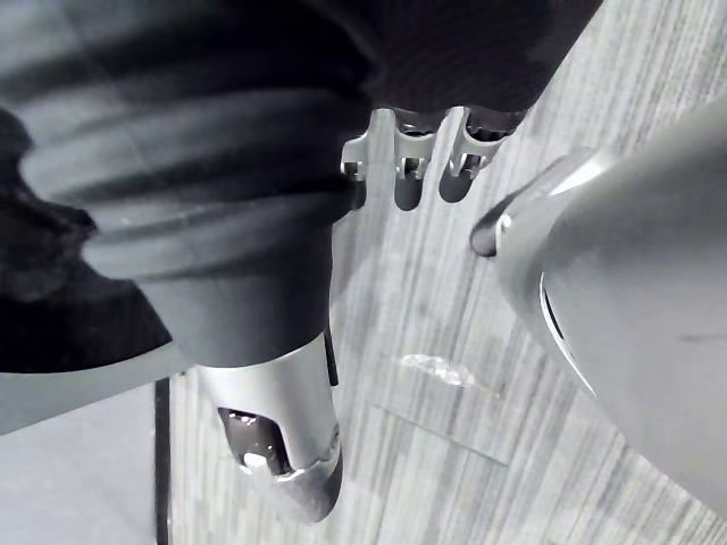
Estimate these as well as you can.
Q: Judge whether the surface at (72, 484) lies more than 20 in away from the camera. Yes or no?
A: yes
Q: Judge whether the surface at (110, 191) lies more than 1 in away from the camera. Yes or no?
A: yes
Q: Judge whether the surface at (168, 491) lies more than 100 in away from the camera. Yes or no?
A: no
